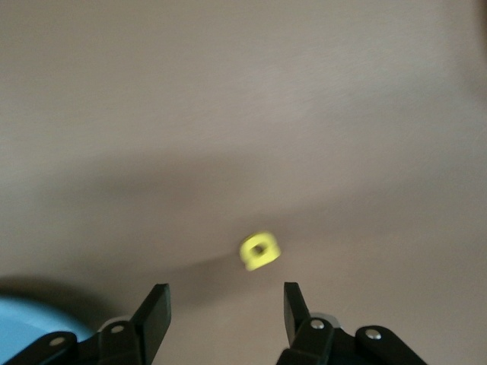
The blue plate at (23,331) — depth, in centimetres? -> 22.5 centimetres.
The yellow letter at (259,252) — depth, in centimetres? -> 23.7 centimetres.
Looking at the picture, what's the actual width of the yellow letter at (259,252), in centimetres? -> 3.2 centimetres.
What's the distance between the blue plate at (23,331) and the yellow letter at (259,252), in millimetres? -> 191 millimetres.
